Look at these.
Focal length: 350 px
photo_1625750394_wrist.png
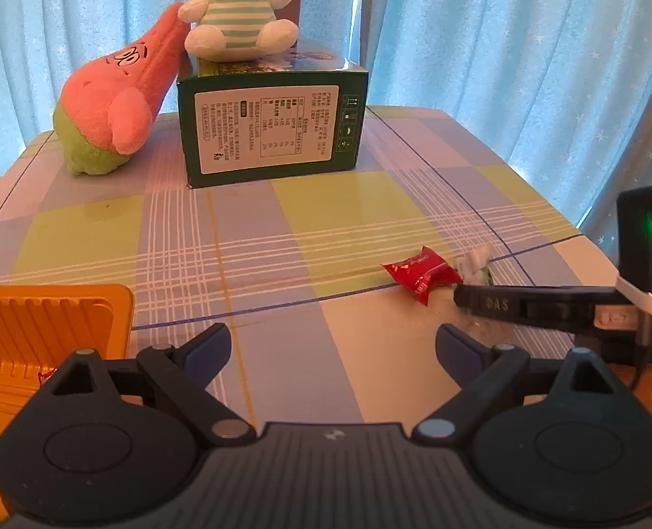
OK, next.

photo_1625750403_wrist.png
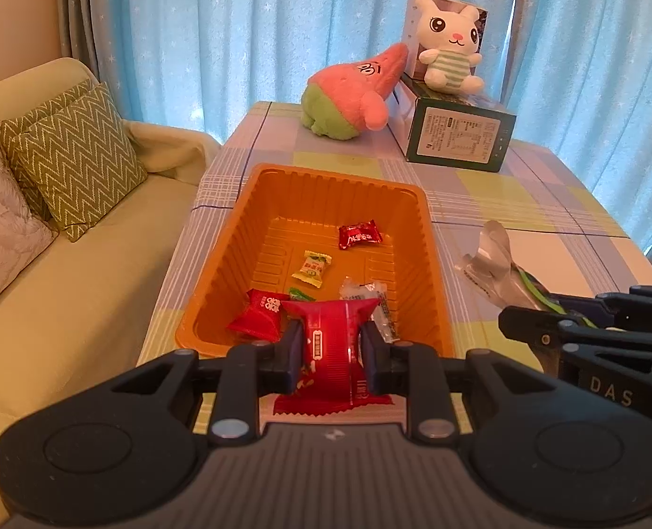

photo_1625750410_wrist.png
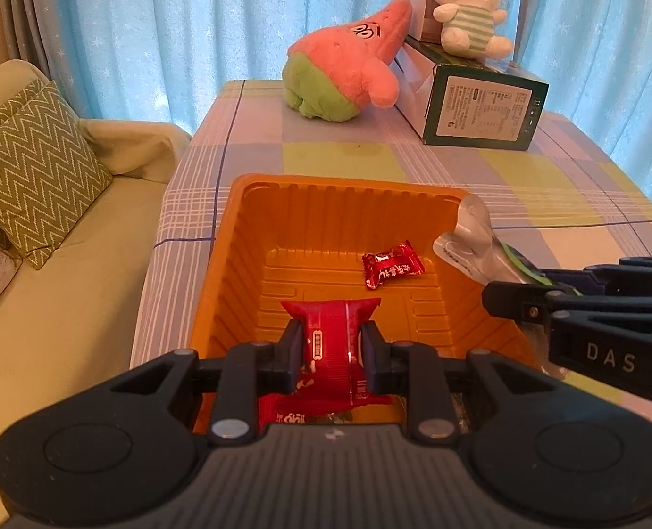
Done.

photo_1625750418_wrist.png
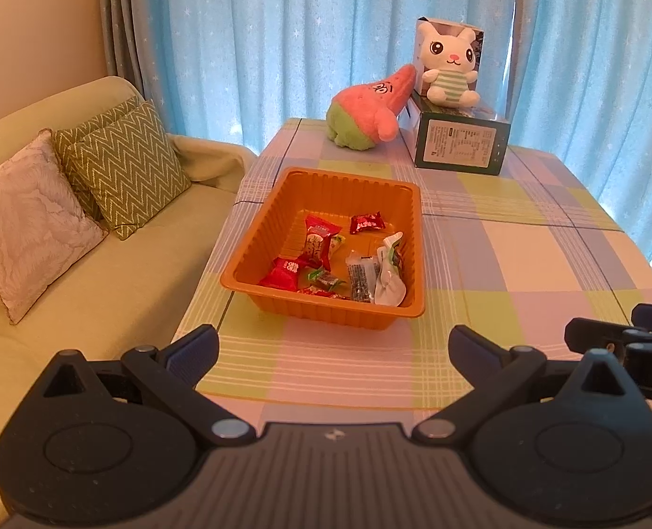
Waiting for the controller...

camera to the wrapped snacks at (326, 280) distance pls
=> 43.8 cm
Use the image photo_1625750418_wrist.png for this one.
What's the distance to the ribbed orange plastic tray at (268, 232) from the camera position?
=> 46.0 cm
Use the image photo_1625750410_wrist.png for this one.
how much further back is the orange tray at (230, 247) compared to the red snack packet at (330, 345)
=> 9.8 cm
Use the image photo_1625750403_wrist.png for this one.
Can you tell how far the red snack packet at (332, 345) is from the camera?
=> 14.1 cm
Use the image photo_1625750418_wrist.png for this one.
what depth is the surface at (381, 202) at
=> 54.6 cm
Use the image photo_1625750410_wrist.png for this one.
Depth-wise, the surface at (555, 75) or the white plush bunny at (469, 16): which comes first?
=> the white plush bunny at (469, 16)
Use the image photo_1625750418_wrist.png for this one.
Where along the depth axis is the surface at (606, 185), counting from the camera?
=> 88.3 cm
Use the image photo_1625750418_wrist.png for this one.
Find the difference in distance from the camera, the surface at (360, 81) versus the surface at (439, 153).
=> 32.2 cm
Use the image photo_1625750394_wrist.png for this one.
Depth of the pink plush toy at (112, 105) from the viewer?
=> 31.5 cm
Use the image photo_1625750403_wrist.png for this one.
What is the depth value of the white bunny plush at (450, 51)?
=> 50.2 cm
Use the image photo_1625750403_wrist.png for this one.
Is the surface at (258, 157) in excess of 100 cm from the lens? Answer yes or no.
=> no
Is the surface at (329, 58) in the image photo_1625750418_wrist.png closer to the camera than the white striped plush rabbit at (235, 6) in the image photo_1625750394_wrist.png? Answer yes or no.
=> no
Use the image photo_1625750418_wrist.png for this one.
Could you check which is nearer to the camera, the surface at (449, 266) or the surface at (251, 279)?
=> the surface at (251, 279)
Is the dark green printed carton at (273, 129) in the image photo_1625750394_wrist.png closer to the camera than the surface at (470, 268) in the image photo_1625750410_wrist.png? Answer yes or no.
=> no
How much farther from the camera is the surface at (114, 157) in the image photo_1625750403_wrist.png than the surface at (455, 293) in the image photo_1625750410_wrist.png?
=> 63.0 cm
